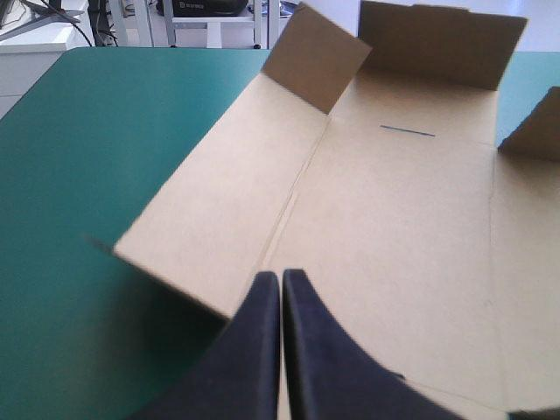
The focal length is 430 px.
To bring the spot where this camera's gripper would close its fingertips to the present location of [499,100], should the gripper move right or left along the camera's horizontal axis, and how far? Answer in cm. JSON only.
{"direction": "right", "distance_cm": 30.6}

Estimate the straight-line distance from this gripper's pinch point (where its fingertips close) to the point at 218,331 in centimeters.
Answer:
20.6

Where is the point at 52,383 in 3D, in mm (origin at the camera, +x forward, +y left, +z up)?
(276, 142, -124)

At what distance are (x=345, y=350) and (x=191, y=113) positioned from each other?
495mm

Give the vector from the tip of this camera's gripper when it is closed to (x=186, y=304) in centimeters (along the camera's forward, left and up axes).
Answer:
(20.5, 6.9, -5.6)

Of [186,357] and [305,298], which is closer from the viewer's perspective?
[305,298]

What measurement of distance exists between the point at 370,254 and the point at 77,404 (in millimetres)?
217

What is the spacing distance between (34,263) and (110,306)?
0.265ft

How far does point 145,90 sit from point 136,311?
1.156ft

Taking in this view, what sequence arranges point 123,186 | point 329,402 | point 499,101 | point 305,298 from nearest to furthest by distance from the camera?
point 329,402 → point 305,298 → point 123,186 → point 499,101

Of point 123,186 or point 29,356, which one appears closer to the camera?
point 29,356

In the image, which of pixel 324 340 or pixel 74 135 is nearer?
pixel 324 340

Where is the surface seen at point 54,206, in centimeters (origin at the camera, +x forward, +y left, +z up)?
(39.9, 20.3, -1.7)

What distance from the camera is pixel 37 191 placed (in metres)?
0.41

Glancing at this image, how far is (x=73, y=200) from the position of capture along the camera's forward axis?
16.02 inches

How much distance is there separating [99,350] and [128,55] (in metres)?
0.50

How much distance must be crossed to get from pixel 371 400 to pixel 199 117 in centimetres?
49.9

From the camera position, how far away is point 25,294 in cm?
32.6

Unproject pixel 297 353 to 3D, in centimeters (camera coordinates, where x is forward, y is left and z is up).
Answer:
(8.1, -0.4, -3.1)

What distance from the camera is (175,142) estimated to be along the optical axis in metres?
0.49

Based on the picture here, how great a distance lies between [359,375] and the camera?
69mm

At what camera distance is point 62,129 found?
0.50 meters

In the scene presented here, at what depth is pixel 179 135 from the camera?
503 mm

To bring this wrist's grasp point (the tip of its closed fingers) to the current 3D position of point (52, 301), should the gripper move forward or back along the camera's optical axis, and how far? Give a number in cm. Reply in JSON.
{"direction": "forward", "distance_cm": 20.2}

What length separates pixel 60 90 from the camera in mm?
571

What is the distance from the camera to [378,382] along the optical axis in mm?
67

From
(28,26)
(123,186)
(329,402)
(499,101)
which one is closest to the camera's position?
(329,402)
